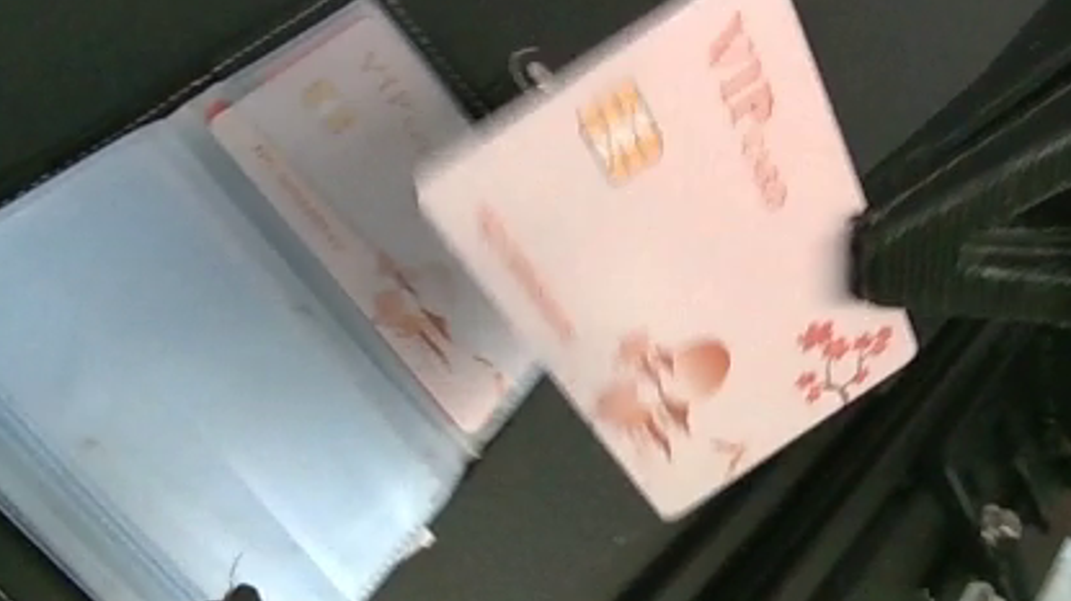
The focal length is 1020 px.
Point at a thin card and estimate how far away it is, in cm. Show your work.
Pixel: (654, 220)
Edge pixels: (537, 351), (841, 147)
Size in the image = √((841 − 537)² + (351 − 147)²) = 366 px
True size ≈ 5.2 cm
Distance = focal length × true size / size in the image = 1020 × 5.2 / 366 = 14.5 cm
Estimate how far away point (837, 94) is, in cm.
37.5
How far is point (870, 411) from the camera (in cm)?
34.3
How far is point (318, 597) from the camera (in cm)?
18.6
